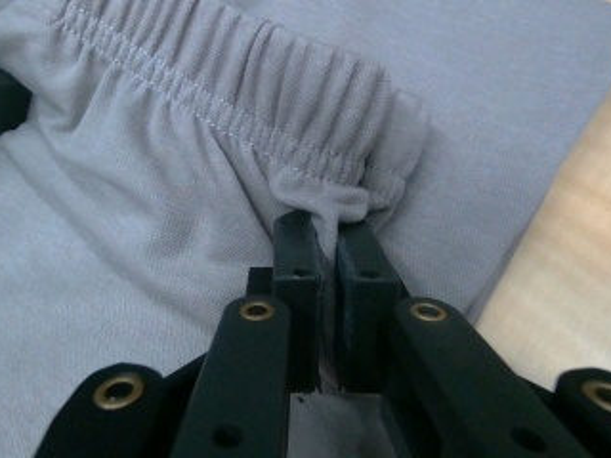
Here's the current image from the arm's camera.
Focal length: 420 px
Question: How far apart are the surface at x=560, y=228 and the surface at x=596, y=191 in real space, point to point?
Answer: 1.6 cm

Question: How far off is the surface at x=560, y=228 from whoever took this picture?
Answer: 12.0 cm

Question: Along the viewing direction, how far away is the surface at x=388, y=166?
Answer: 10.3 cm

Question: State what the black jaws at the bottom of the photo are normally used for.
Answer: Gripping and holding objects

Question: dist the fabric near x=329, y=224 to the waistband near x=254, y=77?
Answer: 3.9 cm

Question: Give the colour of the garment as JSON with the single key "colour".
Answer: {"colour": "grey"}

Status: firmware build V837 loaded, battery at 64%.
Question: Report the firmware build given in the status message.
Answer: V837

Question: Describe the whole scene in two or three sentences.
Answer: A black two-fingered gripper is pinching a fold of a soft garment near its gathered, elasticated edge. The garment lies spread out, with more cloth beneath it. A pale, wood-like surface shows at the right.

